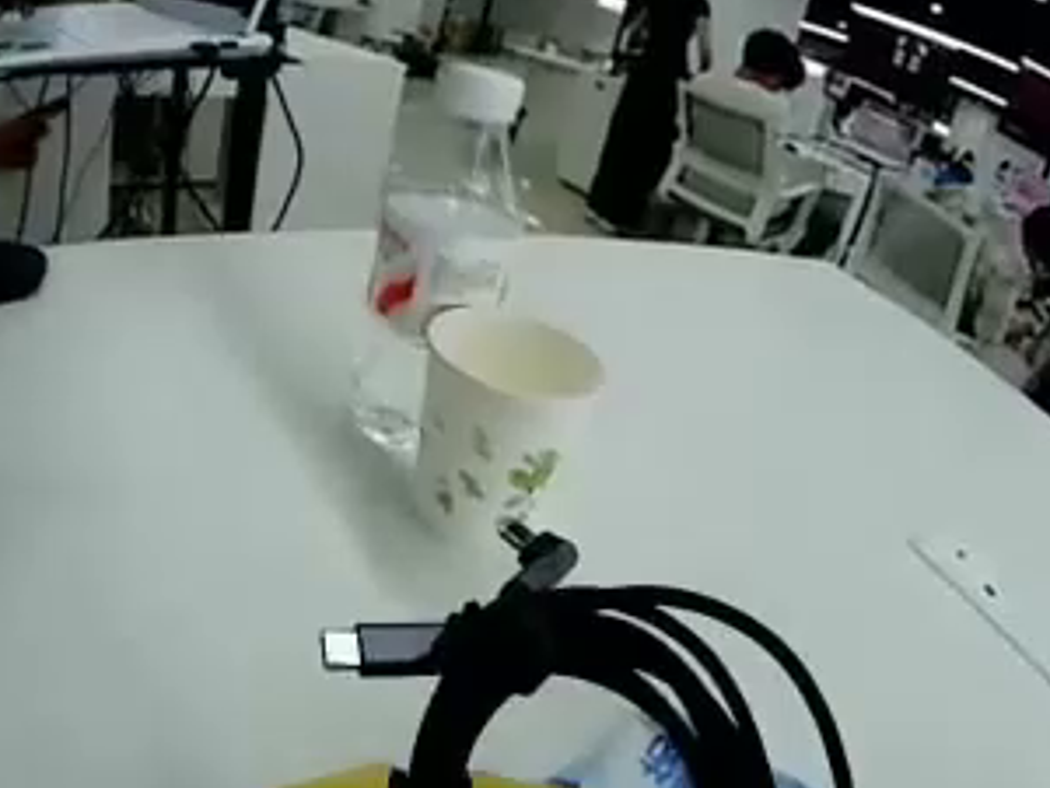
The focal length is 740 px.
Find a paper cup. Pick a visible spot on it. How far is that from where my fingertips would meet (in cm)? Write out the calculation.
Where the fingertips would meet: pixel (493, 760), depth ≈ 12.8 cm
Paper cup: pixel (498, 485), depth ≈ 28.7 cm
Ahead = object depth - fingertip depth = 28.7 - 12.8 = 15.9 cm
Right of the fingertips ≈ 1.5 cm
Down from the fingertips ≈ -4.5 cm
Total distance = sqrt(ahead^2 + right^2 + down^2) = sqrt(15.9^2 + 1.5^2 + (-4.5)^2) = 16.6 cm
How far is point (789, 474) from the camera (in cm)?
42.2
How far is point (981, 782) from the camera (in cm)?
23.9
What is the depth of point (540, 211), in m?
3.61
